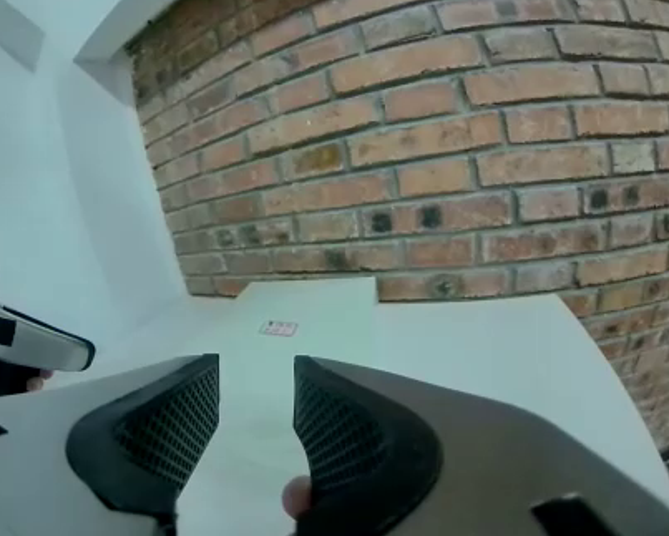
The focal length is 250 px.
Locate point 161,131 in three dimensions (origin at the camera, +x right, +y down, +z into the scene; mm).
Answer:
(-377, -305, 420)

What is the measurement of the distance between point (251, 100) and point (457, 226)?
1.316ft

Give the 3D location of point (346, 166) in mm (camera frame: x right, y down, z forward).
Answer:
(23, -159, 384)

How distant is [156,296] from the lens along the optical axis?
508mm

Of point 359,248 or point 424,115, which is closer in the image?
point 424,115

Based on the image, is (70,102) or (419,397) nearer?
(419,397)

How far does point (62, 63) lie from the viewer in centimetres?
21.4

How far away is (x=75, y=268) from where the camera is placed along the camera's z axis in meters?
0.33

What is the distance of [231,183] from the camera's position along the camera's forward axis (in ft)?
1.43

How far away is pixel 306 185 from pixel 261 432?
14.00 inches

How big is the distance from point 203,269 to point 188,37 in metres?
0.53

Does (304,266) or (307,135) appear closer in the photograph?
(307,135)

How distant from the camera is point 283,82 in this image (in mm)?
343

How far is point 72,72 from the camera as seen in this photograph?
0.24 m

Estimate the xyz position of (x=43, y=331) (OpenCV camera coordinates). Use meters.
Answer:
(-0.174, 0.050, 0.091)

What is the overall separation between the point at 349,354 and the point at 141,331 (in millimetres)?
466

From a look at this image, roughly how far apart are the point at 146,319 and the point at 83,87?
572 mm

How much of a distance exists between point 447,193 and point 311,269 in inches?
10.32

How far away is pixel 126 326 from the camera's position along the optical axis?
43.7 centimetres

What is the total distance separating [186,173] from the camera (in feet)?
1.47

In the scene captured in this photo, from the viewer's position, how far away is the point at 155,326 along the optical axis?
0.46m
